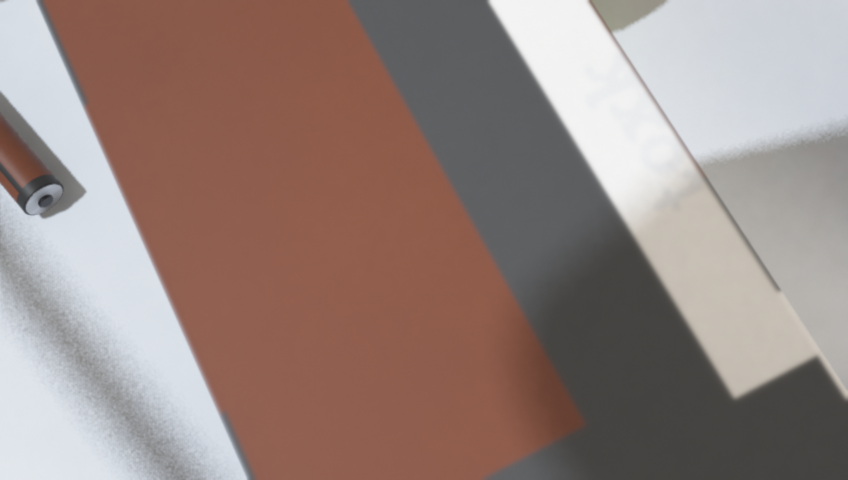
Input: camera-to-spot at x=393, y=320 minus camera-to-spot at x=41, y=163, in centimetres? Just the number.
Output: -22.9
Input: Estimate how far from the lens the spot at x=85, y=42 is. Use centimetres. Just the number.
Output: 13.0
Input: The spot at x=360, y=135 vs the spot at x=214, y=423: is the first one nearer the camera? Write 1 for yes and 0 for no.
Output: 1
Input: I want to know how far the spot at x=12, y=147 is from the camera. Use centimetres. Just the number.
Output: 34.5
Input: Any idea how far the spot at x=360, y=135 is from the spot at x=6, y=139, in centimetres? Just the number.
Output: 25.4
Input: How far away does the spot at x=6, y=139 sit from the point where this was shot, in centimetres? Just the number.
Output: 34.6
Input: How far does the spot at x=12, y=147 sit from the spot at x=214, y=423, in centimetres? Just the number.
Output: 10.8
